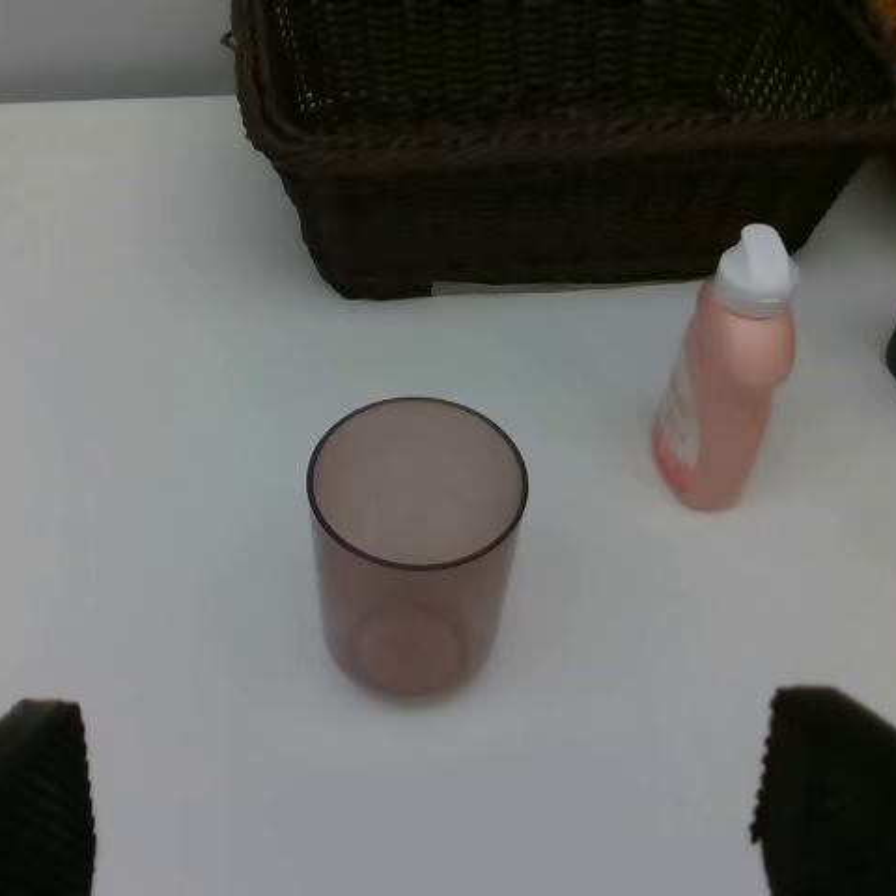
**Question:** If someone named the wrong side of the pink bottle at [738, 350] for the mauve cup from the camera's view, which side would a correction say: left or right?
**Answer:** left

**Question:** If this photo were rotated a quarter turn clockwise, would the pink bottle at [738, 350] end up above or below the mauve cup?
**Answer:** below

